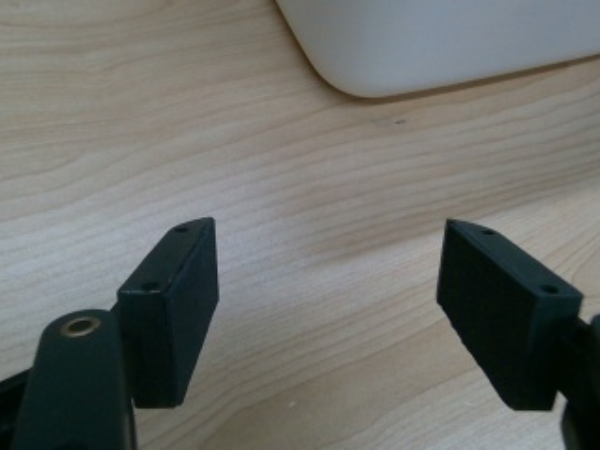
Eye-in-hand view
nearer the camera? the spot at (2, 349) or the spot at (224, 169)
Tell me briefly.
=> The spot at (2, 349), it seems.
Depth to the spot at (115, 177), please. I need it in cm. A rough figure will do. Tell me briefly.
=> About 17 centimeters from the camera.
how far away is the spot at (422, 398) from the camera in this shot
I need it in cm. A rough figure will do. Tell me briefly.
=> The depth is 15 centimeters.
I'm checking: the spot at (480, 66) further than 30 centimeters from the camera? Answer yes or no.
=> No
